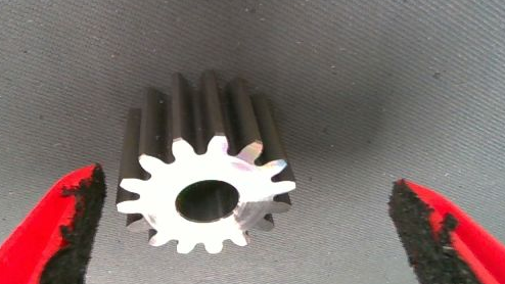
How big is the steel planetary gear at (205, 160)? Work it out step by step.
Actual size ≈ 4.3 cm
Edge pixels: (205, 73), (205, 248)
Size in the image = 248 − 73 = 175 px
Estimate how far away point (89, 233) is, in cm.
8.0
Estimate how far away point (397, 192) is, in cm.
9.0
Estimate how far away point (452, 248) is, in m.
0.070
